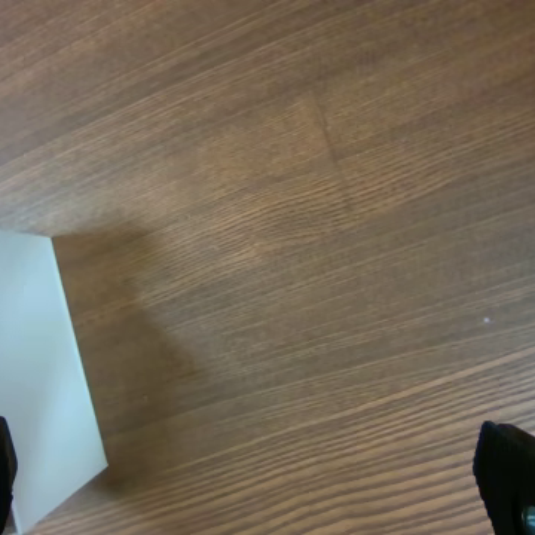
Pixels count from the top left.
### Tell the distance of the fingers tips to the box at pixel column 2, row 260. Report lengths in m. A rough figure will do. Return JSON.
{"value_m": 0.28}

